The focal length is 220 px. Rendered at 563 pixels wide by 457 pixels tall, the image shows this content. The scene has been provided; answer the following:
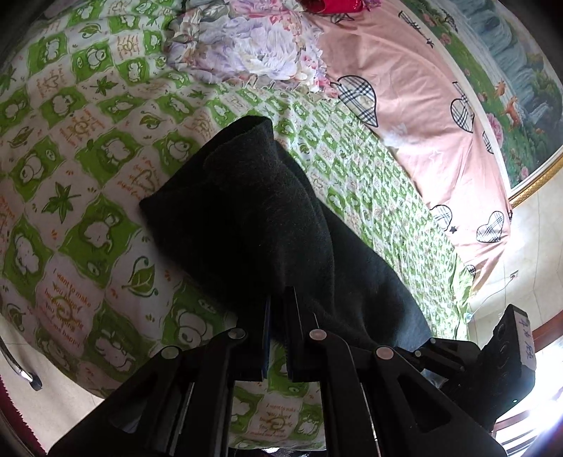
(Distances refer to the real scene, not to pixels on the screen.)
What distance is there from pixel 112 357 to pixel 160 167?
135 mm

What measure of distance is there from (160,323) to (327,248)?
0.407 feet

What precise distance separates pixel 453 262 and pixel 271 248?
0.97m

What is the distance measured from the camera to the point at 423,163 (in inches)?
21.81

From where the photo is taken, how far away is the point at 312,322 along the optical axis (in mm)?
90

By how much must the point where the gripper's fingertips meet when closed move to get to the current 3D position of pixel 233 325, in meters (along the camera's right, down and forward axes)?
(-0.028, 0.024, 0.003)

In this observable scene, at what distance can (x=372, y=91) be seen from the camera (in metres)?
0.47

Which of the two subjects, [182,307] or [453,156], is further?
[453,156]

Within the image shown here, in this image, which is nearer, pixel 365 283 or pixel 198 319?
pixel 198 319

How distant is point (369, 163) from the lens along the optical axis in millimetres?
475

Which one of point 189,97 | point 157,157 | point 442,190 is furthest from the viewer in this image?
point 442,190

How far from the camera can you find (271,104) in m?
0.31

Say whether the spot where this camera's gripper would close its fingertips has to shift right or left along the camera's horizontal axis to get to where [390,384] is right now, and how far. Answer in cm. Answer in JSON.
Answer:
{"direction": "right", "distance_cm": 3.6}

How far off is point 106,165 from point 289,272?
0.15m

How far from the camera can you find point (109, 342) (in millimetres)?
83

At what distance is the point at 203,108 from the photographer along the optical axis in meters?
0.20

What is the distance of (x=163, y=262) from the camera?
0.396 ft

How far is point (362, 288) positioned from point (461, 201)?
2.552 ft

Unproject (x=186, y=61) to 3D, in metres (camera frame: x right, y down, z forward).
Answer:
(-0.121, -0.236, 0.202)

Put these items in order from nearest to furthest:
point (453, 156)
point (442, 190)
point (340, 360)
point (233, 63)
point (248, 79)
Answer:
point (340, 360)
point (233, 63)
point (248, 79)
point (453, 156)
point (442, 190)

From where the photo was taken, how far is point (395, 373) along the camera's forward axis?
0.178 feet

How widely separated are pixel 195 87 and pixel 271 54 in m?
0.18

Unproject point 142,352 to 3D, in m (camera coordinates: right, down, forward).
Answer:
(-0.075, 0.066, 0.092)

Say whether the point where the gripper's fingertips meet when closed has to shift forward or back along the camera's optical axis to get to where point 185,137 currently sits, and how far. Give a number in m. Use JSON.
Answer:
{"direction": "forward", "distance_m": 0.039}

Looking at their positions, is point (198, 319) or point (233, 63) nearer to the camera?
point (198, 319)

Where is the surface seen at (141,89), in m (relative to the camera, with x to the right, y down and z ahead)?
(-0.140, -0.154, 0.154)

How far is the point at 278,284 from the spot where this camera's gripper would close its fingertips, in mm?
14
